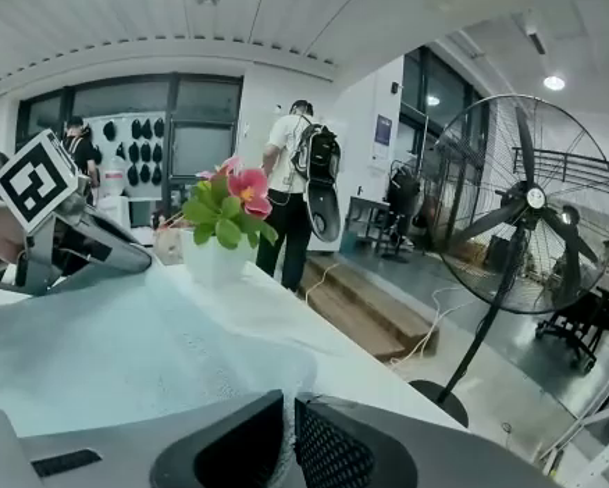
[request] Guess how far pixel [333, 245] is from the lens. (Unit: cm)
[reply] It's roughly 278.4 centimetres from the lens.
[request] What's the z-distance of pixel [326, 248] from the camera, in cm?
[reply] Roughly 276.3 centimetres from the viewpoint.
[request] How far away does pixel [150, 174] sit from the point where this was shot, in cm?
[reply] It's 248.6 centimetres away.
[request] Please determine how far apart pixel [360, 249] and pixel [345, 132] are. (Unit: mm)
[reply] Around 1705 millimetres, point to point.
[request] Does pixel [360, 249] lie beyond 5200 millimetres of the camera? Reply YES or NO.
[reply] NO
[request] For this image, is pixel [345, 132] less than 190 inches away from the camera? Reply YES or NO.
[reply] YES
